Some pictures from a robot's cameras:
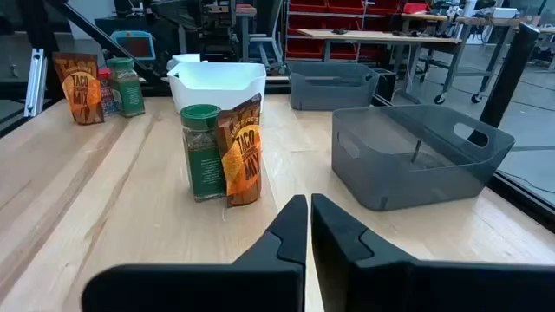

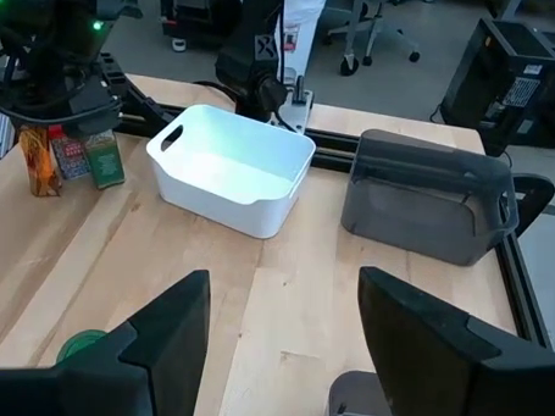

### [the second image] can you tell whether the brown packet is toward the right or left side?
left

